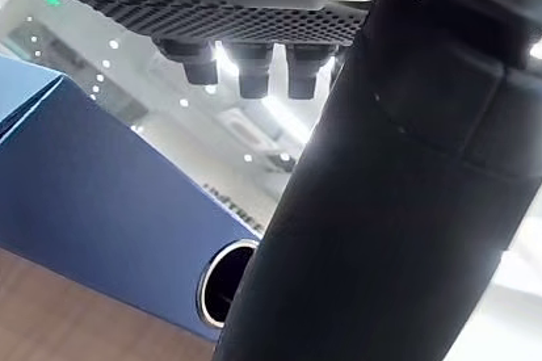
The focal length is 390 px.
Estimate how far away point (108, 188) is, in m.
0.168
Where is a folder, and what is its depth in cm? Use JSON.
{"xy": [61, 198], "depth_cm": 15.5}
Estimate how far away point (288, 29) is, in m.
0.095
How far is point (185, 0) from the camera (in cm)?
6.1
